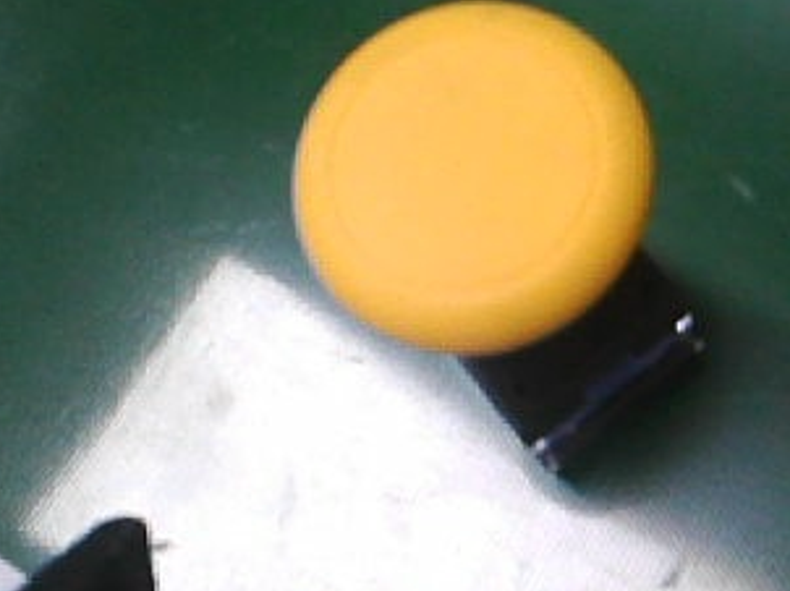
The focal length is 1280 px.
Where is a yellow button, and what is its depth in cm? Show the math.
Pixel: (477, 150)
Opposite edges: (347, 305), (602, 50)
Apparent span = √((602 − 347)² + (305 − 50)²) = 361 px
Actual span ≈ 3.6 cm
Depth = focal length × actual span ÷ apparent span = 1280 × 3.6 ÷ 361 = 12.8 cm
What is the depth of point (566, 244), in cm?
12.3
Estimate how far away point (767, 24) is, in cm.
21.3
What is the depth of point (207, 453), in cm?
20.4
